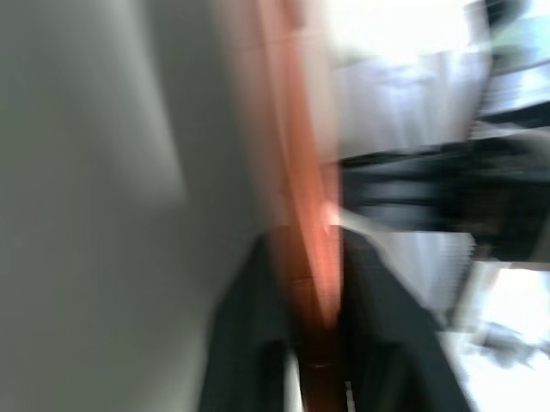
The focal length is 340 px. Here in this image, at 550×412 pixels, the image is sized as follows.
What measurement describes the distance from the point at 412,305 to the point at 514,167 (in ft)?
0.342

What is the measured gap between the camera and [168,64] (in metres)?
0.098

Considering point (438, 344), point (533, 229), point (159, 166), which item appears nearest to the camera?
point (438, 344)

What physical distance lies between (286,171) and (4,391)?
0.072 meters

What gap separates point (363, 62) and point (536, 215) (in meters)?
0.129

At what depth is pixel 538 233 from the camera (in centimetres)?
12.8

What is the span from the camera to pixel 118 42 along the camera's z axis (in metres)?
0.088

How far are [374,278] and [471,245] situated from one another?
0.336 feet

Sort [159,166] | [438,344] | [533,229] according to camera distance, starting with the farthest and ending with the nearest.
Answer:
1. [533,229]
2. [159,166]
3. [438,344]

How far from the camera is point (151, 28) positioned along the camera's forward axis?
95mm

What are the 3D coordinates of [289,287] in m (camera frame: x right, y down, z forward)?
(0.003, 0.015, 0.066)

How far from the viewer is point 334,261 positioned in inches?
2.62

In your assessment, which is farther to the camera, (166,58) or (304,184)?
(166,58)

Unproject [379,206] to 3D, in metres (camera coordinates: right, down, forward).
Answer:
(0.043, -0.001, 0.141)

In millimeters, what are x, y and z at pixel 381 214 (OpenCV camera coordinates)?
(44, 3, 142)

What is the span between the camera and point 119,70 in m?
0.087

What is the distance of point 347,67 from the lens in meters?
0.193

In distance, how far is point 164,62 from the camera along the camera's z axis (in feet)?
0.318

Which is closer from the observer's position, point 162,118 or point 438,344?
point 438,344

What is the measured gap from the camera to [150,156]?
9.1 centimetres

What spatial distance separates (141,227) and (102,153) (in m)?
0.021

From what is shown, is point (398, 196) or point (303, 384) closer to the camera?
point (303, 384)
